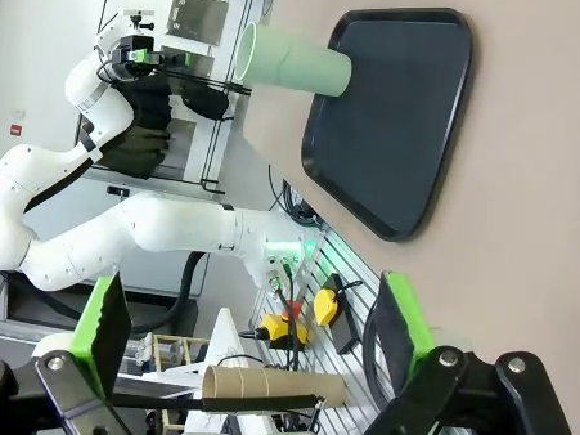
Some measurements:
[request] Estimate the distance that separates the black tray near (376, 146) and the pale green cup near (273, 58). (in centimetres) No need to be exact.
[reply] 18 cm
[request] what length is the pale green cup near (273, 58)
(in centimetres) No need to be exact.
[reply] 17 cm
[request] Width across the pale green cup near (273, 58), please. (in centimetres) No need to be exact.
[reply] 7 cm
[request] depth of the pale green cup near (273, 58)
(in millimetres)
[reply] 622 mm
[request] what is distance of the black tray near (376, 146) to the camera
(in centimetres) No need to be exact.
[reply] 58 cm
